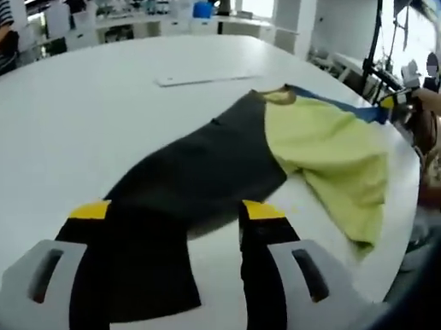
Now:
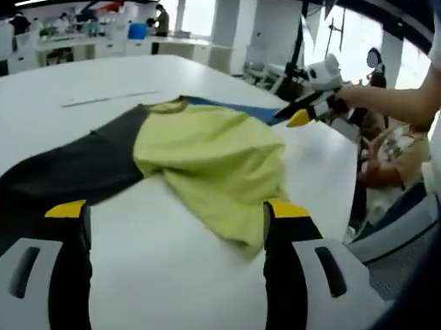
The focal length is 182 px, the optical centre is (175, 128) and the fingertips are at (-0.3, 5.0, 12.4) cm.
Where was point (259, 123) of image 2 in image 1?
[367, 125]
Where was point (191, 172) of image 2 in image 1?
[325, 175]
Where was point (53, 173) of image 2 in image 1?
[185, 171]
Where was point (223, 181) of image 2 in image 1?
[349, 185]
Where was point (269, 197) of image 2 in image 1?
[380, 202]
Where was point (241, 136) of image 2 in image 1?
[361, 141]
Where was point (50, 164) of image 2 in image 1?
[181, 159]
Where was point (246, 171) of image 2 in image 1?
[367, 177]
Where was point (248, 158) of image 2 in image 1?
[368, 163]
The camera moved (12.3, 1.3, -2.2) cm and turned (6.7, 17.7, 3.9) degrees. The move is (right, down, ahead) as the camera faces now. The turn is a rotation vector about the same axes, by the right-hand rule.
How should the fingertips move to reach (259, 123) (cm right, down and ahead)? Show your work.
Same point in image 1: (367, 125)
Lens distortion: too large to triangulate
Depth by eye ≈ 29.4 cm
Right of the camera ≈ 14.6 cm
Down from the camera ≈ -1.0 cm
Offset = (right, down, depth) - fingertips = (14.6, -1.0, 29.4) - (-0.3, 5.0, 12.4) = (14.9, -6.0, 17.0) cm
Is that point where the fingertips would close? no
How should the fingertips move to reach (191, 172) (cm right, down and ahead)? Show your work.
Same point in image 1: (325, 175)
Lens distortion: too large to triangulate
Depth by eye ≈ 24.1 cm
Right of the camera = (x - centre x) * depth / focal length = (191 - 175) * 24.1 / 182 = 2.1 cm
Down from the camera = (y - centre y) * depth / focal length = (172 - 128) * 24.1 / 182 = 5.8 cm
Offset = (right, down, depth) - fingertips = (2.1, 5.8, 24.1) - (-0.3, 5.0, 12.4) = (2.4, 0.8, 11.7) cm
Is that point where the fingertips would close? no
